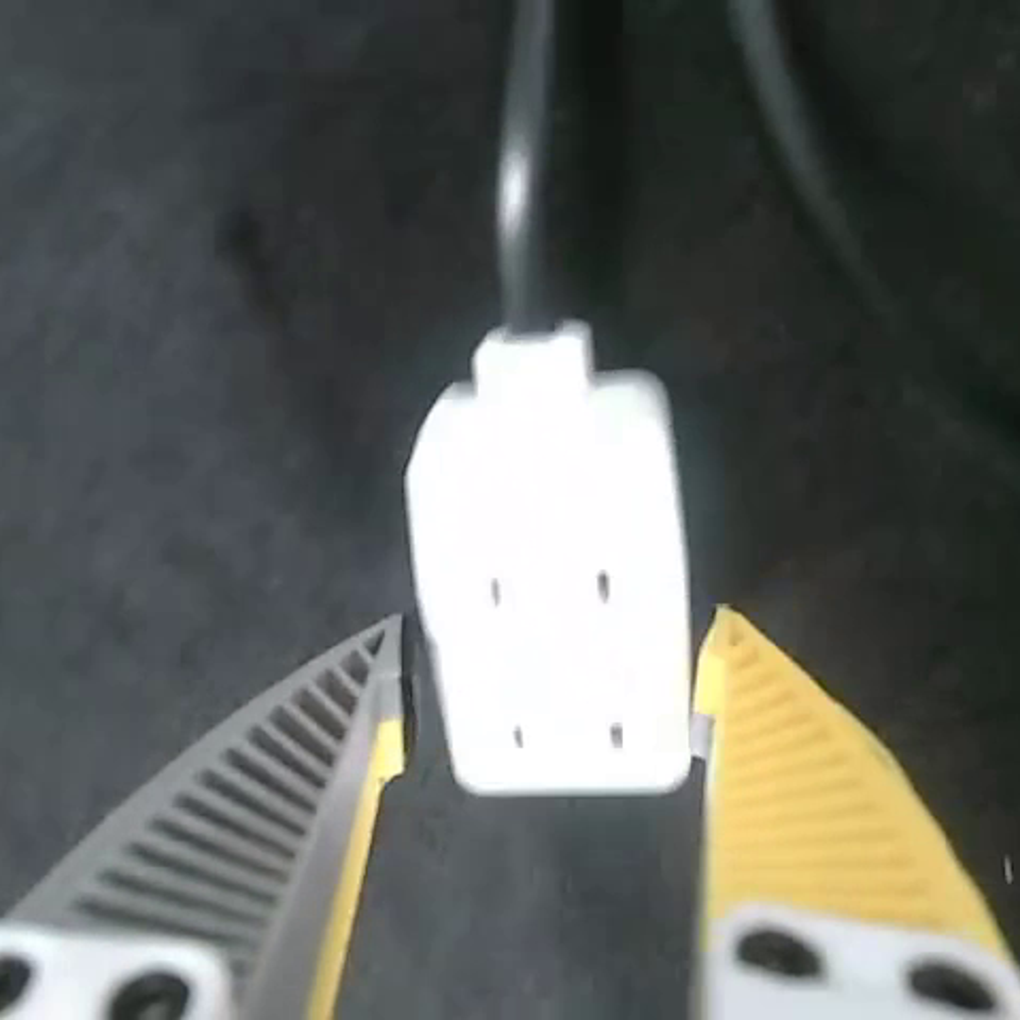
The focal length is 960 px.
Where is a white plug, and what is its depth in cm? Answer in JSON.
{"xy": [540, 472], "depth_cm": 10.0}
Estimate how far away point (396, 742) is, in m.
0.113
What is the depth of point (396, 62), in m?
0.109
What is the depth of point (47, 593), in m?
0.137
